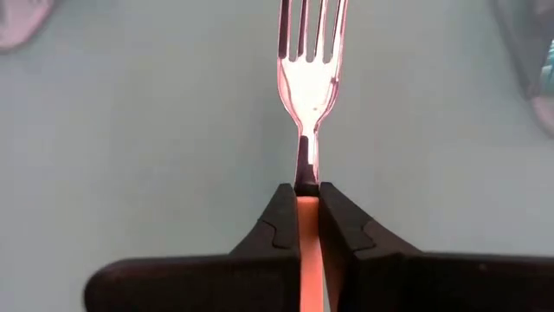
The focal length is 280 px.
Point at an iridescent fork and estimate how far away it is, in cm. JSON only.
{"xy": [308, 79], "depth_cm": 10.3}
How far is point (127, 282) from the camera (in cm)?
3.6
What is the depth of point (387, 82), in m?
0.155
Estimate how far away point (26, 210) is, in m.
0.142
